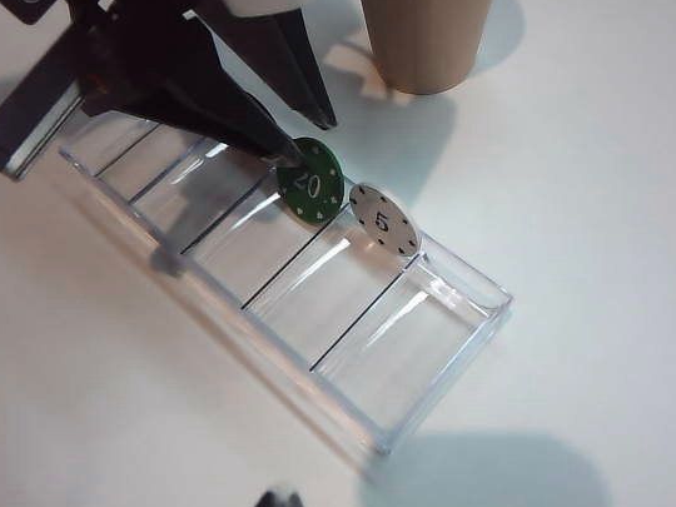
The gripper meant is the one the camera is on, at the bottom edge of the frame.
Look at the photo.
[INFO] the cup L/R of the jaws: right
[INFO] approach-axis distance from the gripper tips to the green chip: 17.7 cm
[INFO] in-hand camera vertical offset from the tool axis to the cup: 4.7 cm up
